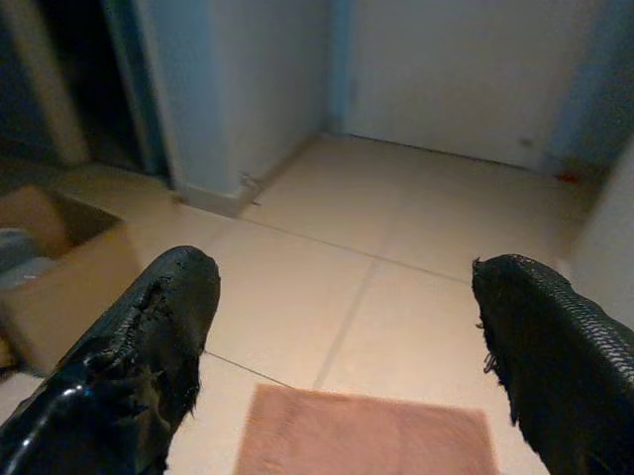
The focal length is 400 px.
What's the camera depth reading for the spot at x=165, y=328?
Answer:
roughly 2.8 inches
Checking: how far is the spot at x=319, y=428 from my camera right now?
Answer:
roughly 33.9 inches
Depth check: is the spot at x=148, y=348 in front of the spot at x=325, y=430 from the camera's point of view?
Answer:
yes
